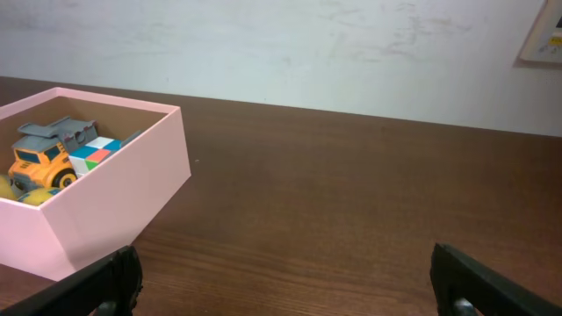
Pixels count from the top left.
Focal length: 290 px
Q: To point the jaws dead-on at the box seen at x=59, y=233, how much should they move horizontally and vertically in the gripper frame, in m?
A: To center the box seen at x=59, y=233 on the tool axis, the gripper moves 0.165 m left and 0.070 m down.
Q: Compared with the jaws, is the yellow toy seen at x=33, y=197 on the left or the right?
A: From what I can see, left.
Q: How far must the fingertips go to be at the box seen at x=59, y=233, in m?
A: 0.203 m in a straight line.
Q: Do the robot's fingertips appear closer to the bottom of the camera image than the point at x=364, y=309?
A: No.
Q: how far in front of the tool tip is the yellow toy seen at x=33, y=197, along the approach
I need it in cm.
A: 14.1 cm along the approach axis.
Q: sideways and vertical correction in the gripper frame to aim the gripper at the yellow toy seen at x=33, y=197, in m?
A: Move the gripper 0.220 m left and 0.067 m down.
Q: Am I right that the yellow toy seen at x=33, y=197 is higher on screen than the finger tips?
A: Yes.
